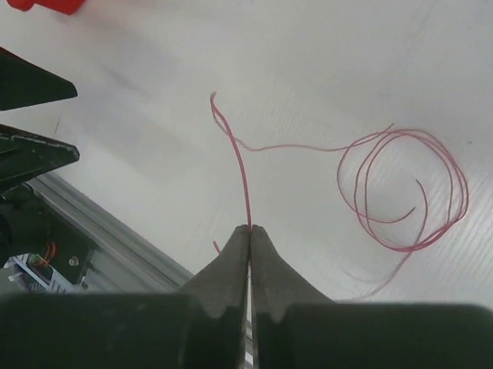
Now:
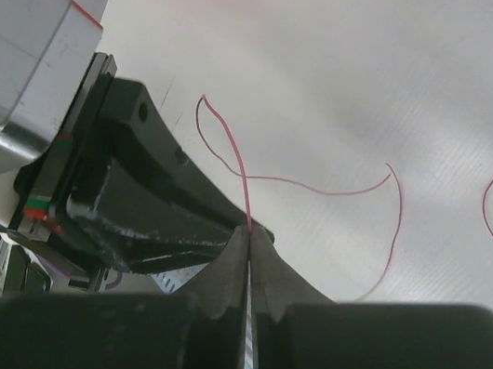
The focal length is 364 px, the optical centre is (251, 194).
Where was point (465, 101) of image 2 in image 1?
[310, 99]
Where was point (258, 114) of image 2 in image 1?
[145, 133]
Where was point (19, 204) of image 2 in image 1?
moved
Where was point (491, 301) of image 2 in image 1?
[358, 262]
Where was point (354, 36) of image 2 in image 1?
[217, 54]
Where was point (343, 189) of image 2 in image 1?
[228, 189]
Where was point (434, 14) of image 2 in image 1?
[276, 31]
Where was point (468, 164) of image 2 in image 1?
[321, 150]
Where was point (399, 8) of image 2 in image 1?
[248, 28]
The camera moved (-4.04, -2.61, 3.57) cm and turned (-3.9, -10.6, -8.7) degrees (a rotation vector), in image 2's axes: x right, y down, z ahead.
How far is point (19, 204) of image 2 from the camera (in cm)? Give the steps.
In image 1: it moved, so can't triangulate
Depth by eye ≈ 14.1 cm
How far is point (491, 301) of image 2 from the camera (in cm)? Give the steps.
In image 1: (358, 262)
Lens distortion: small
With the camera's turn undone = (358, 262) rotated by (3.9, 10.6, 8.7) degrees = (423, 262)
Disparity in x = 423 - 491 = -68 px
Pixels from centre = 423 - 251 = 172 px
Depth = (focal length × move right - pixels from centre × move ahead) / disparity = (364 × (-4.04) - 172 × 3.57) / (-68) = (-1470.56 - 614.04) / (-68) = -2084.6 / (-68) = 30.7 cm
